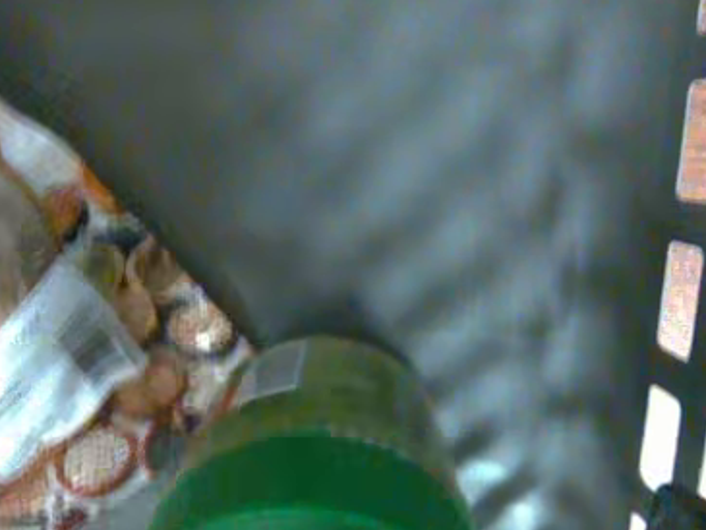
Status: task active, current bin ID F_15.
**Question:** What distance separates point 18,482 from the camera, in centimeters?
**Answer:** I'd estimate 17.0 centimeters.

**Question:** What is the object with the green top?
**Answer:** It looks like a jar with a green lid.

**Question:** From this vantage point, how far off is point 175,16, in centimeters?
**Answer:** About 15.8 centimeters.

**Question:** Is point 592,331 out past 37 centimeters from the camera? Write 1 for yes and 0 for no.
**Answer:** 0

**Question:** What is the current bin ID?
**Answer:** The current bin ID is F_15.

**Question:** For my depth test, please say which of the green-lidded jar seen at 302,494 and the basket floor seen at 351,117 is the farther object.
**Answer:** My answer is the basket floor.

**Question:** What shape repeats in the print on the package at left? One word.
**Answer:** Circles

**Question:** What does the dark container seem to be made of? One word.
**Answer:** Plastic

